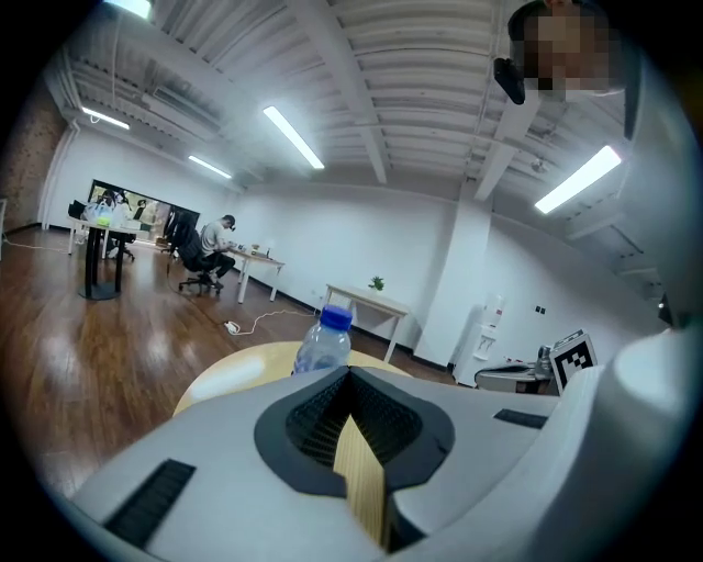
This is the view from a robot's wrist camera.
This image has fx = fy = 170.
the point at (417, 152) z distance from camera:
6.3 ft
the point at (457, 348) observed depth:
7.1 ft
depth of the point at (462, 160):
5.6 ft
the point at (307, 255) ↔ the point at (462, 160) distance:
9.8 ft
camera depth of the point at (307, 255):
10.3 ft
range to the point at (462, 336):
7.0 ft
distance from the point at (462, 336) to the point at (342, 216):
9.2 ft
